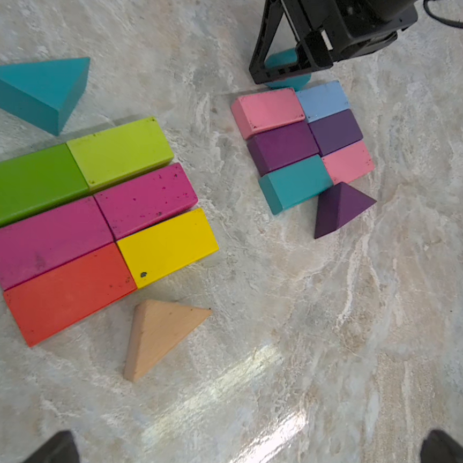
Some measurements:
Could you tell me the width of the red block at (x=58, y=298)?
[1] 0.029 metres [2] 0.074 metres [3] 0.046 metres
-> 1
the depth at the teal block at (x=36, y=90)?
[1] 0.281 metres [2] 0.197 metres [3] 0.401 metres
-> 2
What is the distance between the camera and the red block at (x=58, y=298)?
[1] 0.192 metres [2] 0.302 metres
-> 1
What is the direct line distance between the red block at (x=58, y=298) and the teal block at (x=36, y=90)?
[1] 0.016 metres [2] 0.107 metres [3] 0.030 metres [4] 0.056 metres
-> 2
